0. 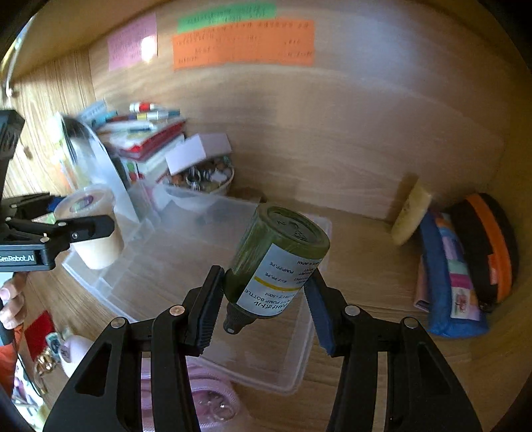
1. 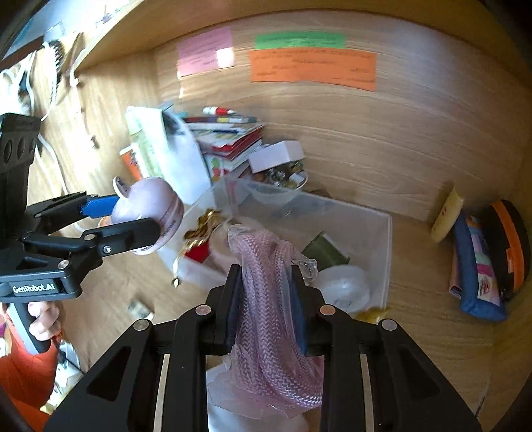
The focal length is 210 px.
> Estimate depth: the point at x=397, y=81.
7.6 inches
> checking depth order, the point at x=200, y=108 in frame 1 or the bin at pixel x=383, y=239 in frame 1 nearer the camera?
the bin at pixel x=383, y=239 in frame 1
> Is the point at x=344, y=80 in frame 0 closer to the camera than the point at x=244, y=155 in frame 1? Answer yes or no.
yes
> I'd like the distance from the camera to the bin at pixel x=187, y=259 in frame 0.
9.7 inches
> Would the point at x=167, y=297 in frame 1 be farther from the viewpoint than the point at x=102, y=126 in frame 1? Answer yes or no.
no
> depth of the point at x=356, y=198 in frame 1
14.0 inches
